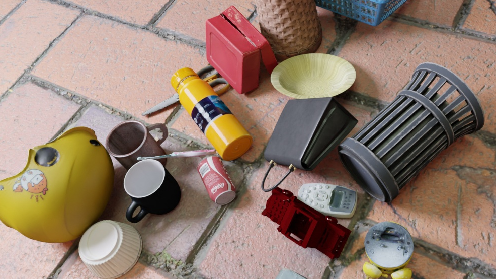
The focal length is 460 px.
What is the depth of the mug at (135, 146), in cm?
98.2
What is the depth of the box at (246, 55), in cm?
105.8
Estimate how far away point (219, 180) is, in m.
0.909
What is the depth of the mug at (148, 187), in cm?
92.1
